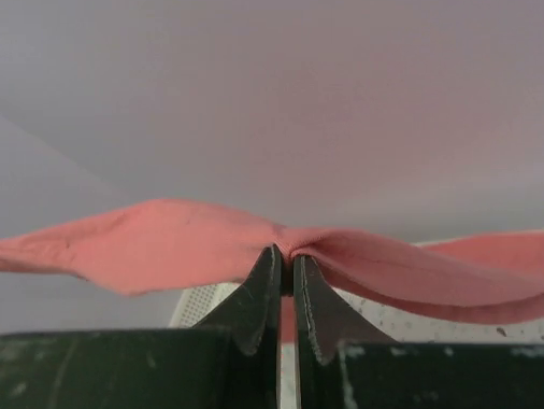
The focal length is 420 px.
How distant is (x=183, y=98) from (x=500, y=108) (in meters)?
0.39

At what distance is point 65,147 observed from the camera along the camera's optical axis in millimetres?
814

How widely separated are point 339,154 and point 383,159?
0.197 feet

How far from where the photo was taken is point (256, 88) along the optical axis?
51.3 cm

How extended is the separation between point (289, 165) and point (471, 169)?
0.26 m

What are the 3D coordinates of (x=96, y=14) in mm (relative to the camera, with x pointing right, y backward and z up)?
(-199, -485, 215)

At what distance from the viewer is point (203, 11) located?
0.44 m

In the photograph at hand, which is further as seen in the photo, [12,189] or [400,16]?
[12,189]

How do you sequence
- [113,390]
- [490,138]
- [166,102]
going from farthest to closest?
[166,102], [490,138], [113,390]

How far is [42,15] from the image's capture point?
511mm

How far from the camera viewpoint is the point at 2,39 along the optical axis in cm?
57.5

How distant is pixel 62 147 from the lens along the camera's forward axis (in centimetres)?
81.7

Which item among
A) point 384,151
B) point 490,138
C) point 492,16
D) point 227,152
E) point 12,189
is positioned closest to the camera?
point 492,16

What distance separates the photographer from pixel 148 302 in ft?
3.21

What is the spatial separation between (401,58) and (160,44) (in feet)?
0.90

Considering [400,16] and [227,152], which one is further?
[227,152]

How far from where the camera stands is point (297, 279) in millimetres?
113

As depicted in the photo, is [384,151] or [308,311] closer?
[308,311]

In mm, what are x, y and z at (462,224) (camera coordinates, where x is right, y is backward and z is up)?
(299, -647, -31)

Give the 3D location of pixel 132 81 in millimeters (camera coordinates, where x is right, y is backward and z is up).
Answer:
(-185, -571, 164)

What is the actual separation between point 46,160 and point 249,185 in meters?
0.43

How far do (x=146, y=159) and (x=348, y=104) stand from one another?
0.41 meters

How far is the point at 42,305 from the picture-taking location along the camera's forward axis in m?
0.82
